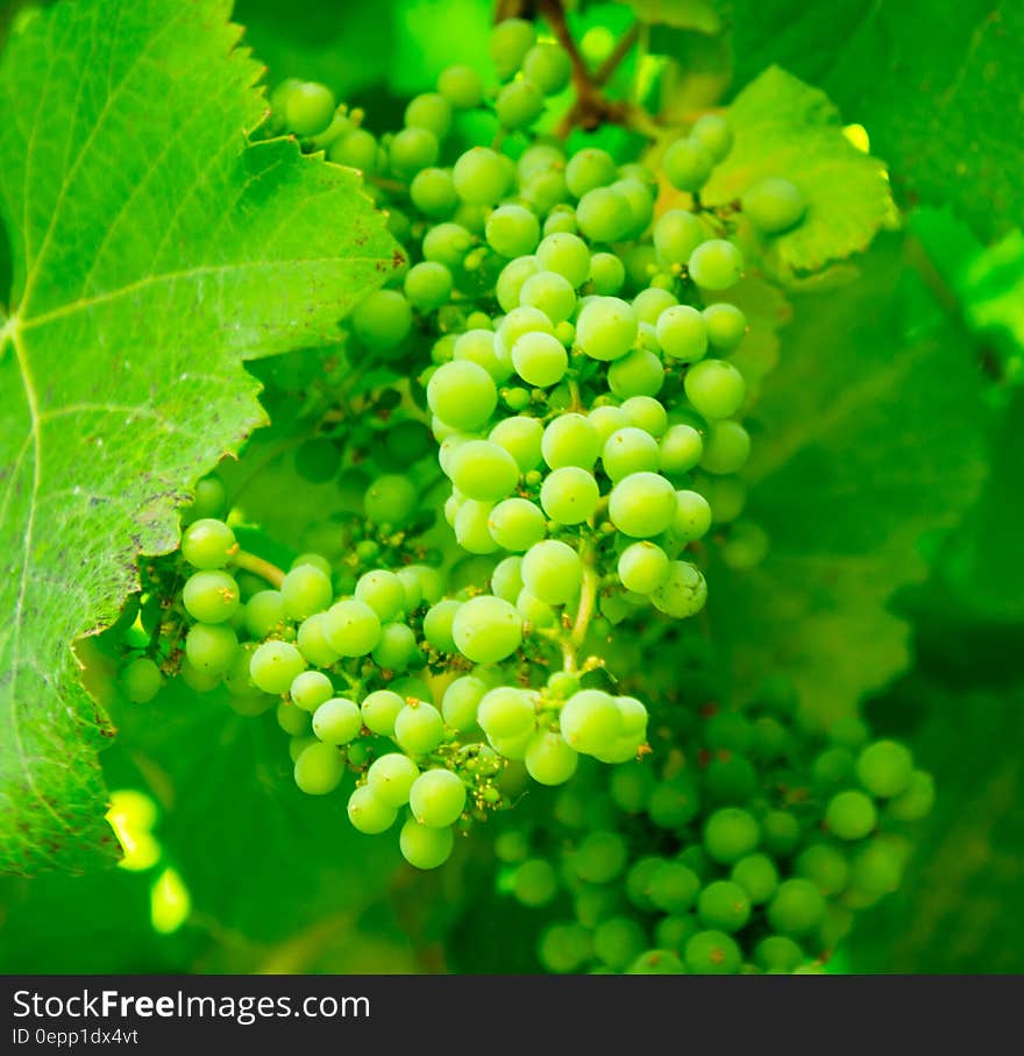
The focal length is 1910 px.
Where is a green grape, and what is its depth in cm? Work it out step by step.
Position in the image: (483, 470)
Edge pixels: (452, 458), (517, 483)
Apparent span = √((517 − 452)² + (483 − 458)²) = 70 px
Real span ≈ 1.2 cm
Depth = focal length × real span / apparent span = 1910 × 1.2 / 70 = 32.7 cm
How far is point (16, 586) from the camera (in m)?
0.34
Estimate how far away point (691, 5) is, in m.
0.42
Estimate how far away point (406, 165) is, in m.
0.38
